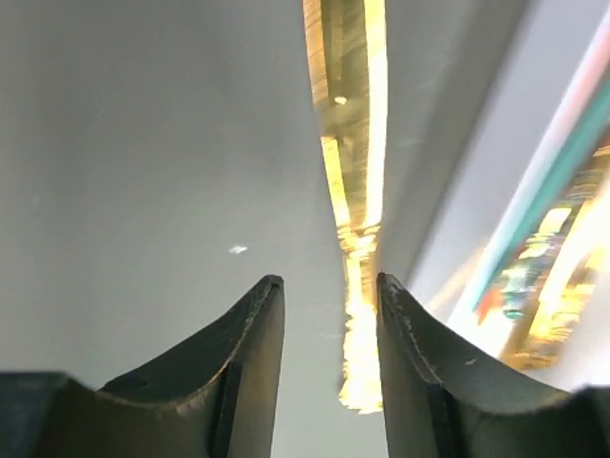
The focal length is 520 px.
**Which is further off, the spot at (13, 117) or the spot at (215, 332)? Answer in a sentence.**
Of the spot at (13, 117) and the spot at (215, 332), the one sitting further away is the spot at (13, 117).

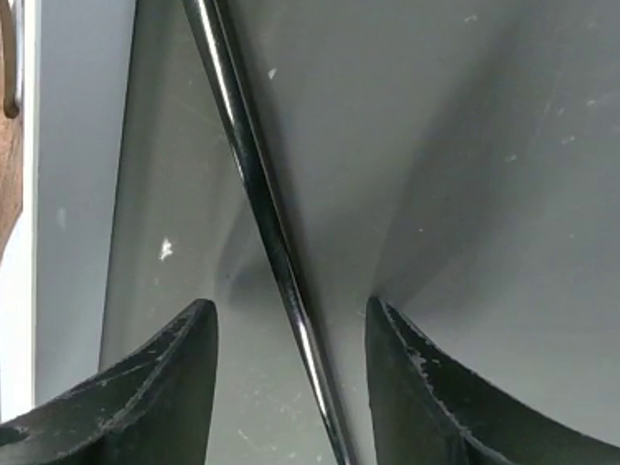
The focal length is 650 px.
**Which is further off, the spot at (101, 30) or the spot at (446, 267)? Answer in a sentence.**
Of the spot at (101, 30) and the spot at (446, 267), the one sitting further away is the spot at (446, 267).

